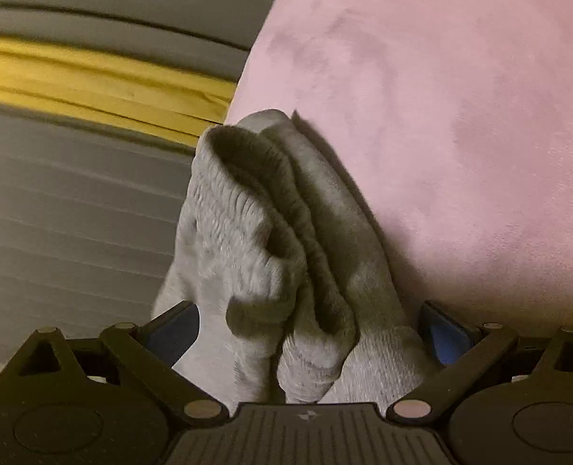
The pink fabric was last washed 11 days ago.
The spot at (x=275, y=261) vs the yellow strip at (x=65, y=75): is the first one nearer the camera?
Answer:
yes
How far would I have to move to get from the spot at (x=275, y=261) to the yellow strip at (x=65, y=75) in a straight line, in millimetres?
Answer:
1245
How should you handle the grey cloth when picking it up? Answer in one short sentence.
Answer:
Pinch a raised fold of the grey cloth gently and lift it slowly so it doesn't snag.
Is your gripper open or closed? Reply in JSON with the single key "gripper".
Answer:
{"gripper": "open"}
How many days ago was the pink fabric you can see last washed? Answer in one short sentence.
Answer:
The pink fabric was last washed 11 days ago.
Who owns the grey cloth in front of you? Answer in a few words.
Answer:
Can't tell from the photo.
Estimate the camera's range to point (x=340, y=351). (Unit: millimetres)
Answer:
126
